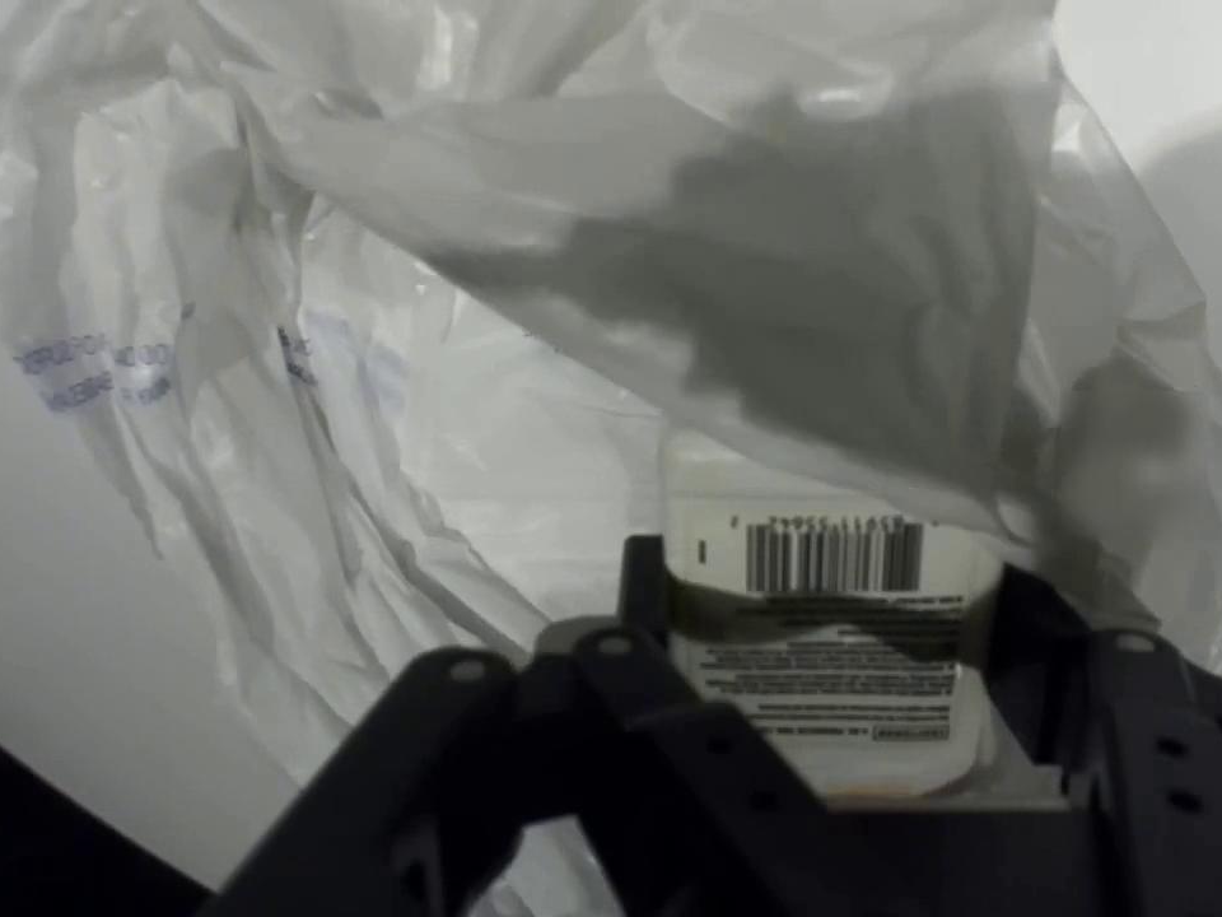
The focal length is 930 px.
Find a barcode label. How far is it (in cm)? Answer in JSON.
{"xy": [811, 555], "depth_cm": 14.5}
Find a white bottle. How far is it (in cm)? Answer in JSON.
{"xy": [833, 609], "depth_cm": 14.6}
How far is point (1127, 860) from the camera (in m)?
0.079
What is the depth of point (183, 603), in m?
0.431
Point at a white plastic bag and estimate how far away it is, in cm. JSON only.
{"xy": [788, 218], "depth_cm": 15.3}
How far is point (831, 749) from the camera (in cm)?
15.6
